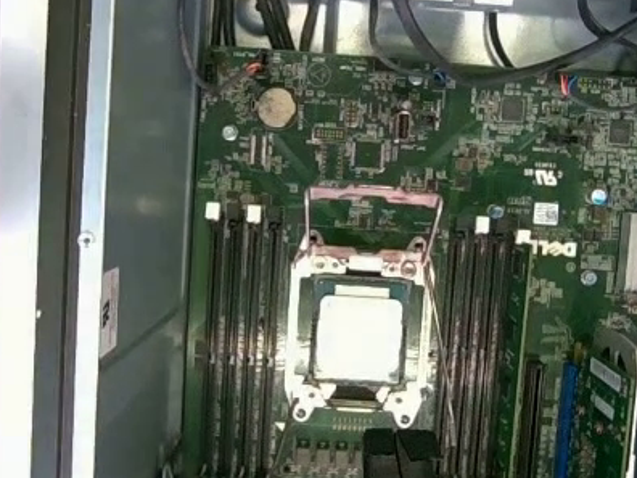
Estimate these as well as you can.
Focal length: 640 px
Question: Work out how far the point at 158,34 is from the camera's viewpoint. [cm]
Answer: Approx. 26.2 centimetres.

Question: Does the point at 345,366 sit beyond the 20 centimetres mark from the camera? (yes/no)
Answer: Yes.

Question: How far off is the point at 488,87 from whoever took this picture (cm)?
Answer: Approx. 32.6 centimetres.

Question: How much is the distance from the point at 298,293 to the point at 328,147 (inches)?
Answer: Approx. 3.1 inches.

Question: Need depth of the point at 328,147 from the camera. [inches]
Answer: Approx. 13.1 inches.

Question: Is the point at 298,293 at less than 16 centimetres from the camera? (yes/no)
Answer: No.

